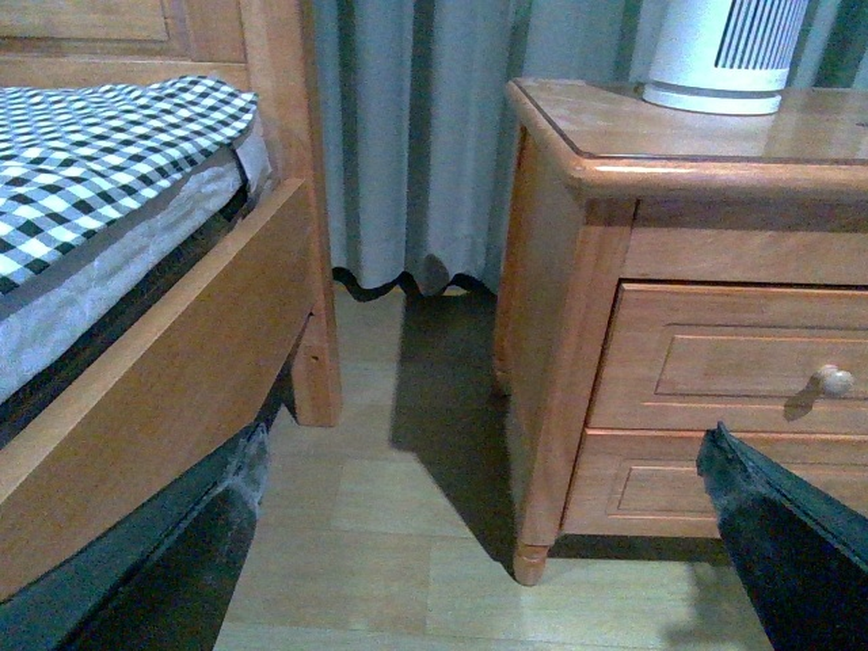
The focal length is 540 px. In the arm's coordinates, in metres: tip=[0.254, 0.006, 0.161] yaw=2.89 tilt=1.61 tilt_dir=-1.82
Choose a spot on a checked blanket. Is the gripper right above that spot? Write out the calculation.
Checked blanket: at (102, 136)
Going straight down, the gripper lands: below the picture
Offset right in the picture ≈ -0.242 m
Offset up in the picture ≈ 0.319 m
Picture right, in the arm's axes = (cos(yaw), sin(yaw)) = (cos(2.89), sin(2.89)) = (-0.969, 0.249)
Picture up, in the arm's axes = (-sin(yaw), cos(yaw)) = (-0.249, -0.969)
Move = offset right * picture right + offset up * picture up = -0.242 * (-0.969, 0.249) + 0.319 * (-0.249, -0.969) = (0.155, -0.369) m
Goal = tip + move = (0.254, 0.006) + (0.155, -0.369) = (0.409, -0.363) m
Distance to move = sqrt(0.155^2 + (-0.369)^2) = 0.400 m
Lined up (within 0.02 m)? 0.400 >= 0.02, so no
